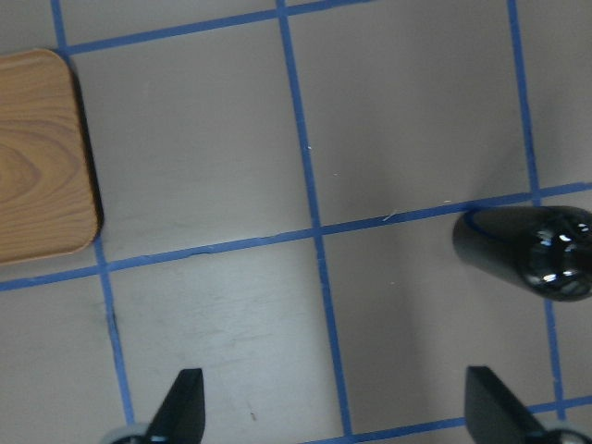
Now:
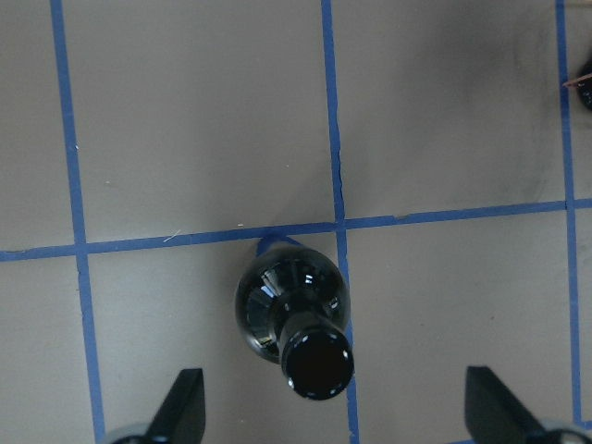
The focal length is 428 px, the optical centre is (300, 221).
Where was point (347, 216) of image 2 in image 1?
[541, 186]
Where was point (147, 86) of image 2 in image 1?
[362, 90]
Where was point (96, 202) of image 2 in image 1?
[327, 191]
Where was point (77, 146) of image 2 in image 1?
[309, 147]
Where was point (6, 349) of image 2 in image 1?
[264, 316]
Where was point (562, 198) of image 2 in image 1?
out of view
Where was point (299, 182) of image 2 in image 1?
[496, 160]
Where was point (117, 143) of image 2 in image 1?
[341, 141]
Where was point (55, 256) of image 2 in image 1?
[297, 239]
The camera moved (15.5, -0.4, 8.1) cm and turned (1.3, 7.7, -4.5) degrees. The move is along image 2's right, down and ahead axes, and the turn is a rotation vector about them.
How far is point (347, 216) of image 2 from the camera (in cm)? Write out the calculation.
Match in image 1: (541, 186)
Lens distortion: small
With the camera's turn undone = (541, 186) rotated by (-1.3, -7.7, 4.5) degrees = (471, 213)
Shift in x = 471 - 347 = 124 px
Pixels from centre = 471 - 300 = 171 px
Depth = (focal length · move right - pixels from centre · move ahead) / shift = (428 · 15.5 - 171 · 8.1) / 124 = (6634 - 1385.1) / 124 = 5248.9 / 124 = 42.3 cm
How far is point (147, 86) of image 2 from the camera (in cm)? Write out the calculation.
Match in image 1: (362, 90)
Lens distortion: small
With the camera's turn undone = (362, 90) rotated by (-1.3, -7.7, 4.5) degrees = (313, 105)
Shift in x = 313 - 147 = 166 px
Pixels from centre = 313 - 300 = 13 px
Depth = (focal length · move right - pixels from centre · move ahead) / shift = (428 · 15.5 - 13 · 8.1) / 166 = (6634 - 105.3) / 166 = 6528.7 / 166 = 39.3 cm
